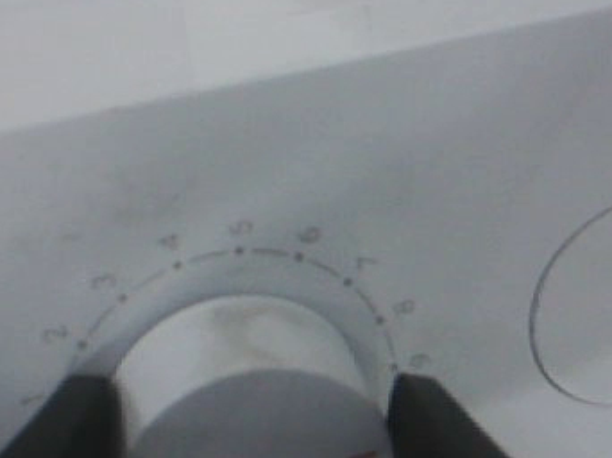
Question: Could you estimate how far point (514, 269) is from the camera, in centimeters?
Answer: 12.5 cm, roughly.

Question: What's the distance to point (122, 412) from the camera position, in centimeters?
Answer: 10.6 cm from the camera.

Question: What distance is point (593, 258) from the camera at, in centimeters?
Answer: Point (593, 258) sits about 12.9 cm away.

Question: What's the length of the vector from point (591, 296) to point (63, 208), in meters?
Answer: It's about 0.075 m.

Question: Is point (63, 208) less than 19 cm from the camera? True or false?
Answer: true

